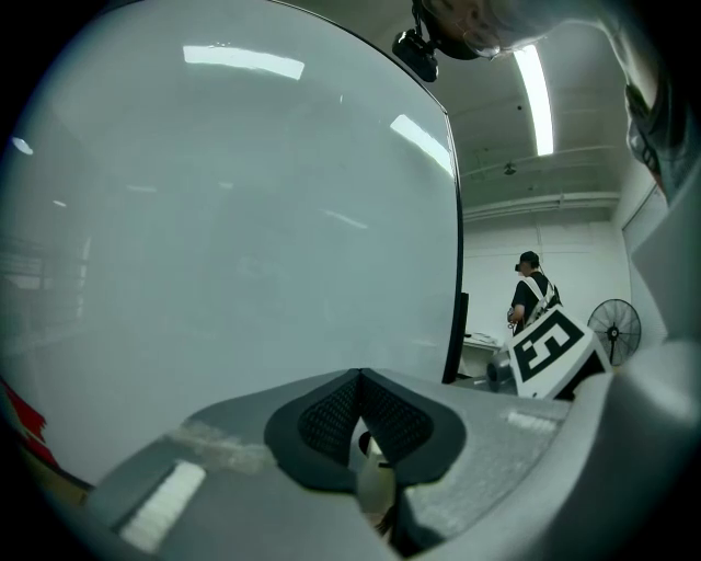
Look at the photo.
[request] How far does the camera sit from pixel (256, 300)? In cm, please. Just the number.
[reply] 11.3
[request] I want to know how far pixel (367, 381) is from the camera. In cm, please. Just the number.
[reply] 8.9
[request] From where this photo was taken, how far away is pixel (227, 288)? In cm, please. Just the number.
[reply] 10.1
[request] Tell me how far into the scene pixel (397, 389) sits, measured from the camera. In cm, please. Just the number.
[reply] 7.2
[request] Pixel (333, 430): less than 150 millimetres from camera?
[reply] Yes.
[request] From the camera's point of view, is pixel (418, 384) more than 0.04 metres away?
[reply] Yes.
